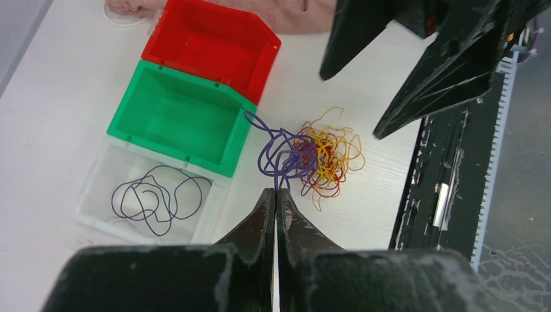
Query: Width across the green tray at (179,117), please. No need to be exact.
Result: about 12 cm
